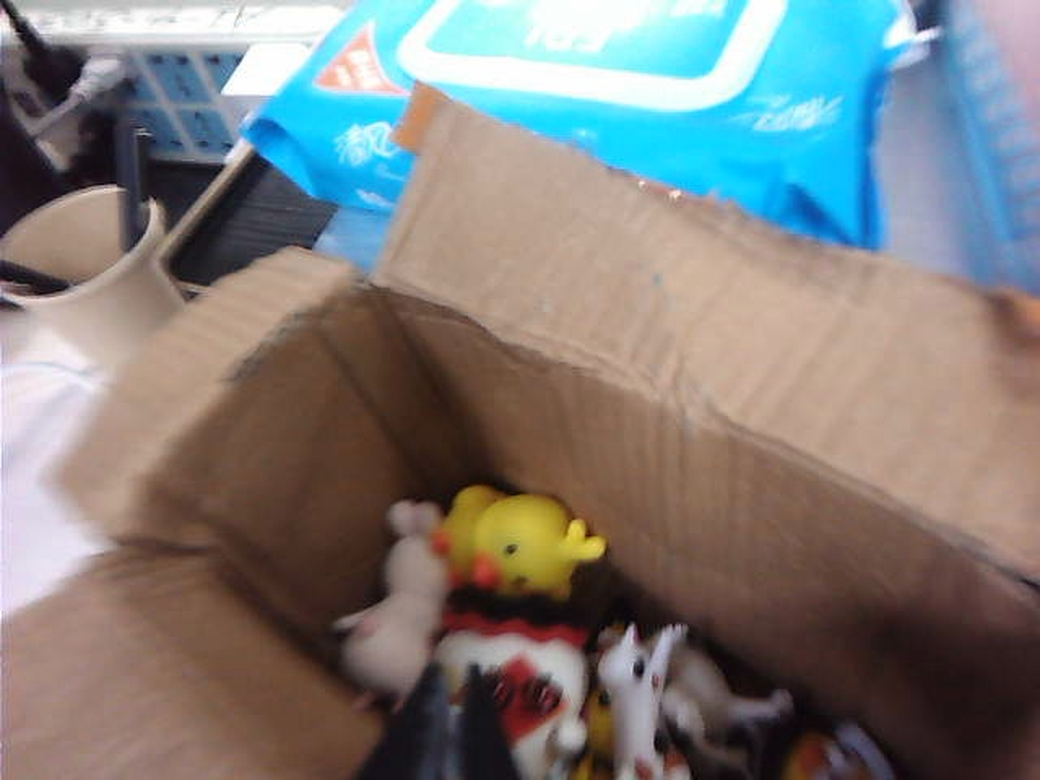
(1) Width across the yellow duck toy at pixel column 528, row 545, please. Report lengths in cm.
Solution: 3.3cm
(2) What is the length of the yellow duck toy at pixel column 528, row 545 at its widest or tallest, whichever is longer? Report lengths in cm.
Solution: 4.6cm
